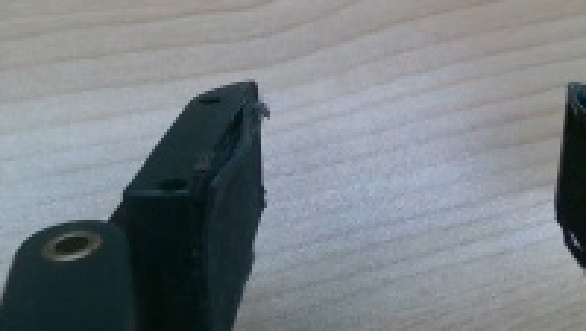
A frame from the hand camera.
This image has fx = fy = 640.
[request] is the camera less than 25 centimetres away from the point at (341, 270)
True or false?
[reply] True
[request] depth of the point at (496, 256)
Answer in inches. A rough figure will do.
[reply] 5 inches
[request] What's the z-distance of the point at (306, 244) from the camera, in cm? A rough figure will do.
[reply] 13 centimetres
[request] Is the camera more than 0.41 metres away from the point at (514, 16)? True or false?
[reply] False
